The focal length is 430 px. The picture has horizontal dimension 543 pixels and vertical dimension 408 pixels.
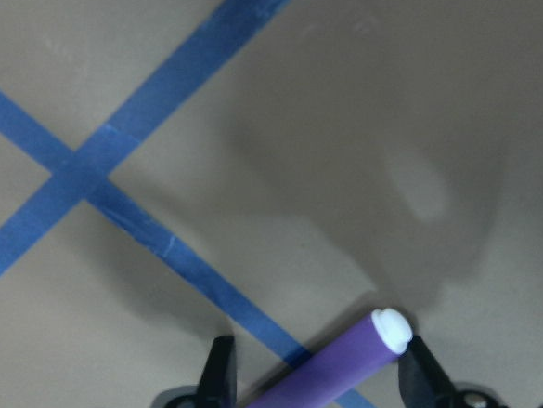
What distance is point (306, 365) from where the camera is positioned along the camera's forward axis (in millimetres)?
151

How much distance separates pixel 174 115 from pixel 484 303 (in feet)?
0.38

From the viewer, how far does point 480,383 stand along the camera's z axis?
0.530 ft

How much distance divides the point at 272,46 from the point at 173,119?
0.03 meters

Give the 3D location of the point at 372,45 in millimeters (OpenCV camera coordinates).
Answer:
(24, -38, 102)

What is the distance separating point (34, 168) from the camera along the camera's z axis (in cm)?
12.1

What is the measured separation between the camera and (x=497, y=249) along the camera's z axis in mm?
131

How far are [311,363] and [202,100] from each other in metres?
0.10

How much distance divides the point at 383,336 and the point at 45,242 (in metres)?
0.11

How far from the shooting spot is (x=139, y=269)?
137mm

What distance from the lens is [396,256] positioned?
133 mm

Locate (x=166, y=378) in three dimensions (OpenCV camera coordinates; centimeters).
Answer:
(-3.9, 6.5, 16.2)

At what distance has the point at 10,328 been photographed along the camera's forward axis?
0.15 meters

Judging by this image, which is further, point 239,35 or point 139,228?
point 139,228

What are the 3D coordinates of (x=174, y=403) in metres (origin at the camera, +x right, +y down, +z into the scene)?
(-0.024, 0.050, 0.109)

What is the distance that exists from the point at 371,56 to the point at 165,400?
145mm

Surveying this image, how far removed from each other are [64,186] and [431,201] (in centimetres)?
10.5

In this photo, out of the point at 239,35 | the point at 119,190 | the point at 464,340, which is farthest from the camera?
the point at 464,340

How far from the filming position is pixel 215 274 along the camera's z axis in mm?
138

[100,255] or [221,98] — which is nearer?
[221,98]

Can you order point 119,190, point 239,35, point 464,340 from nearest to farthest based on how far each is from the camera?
1. point 239,35
2. point 119,190
3. point 464,340

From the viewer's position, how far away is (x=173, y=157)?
0.388 ft

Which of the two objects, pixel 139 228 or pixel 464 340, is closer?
pixel 139 228
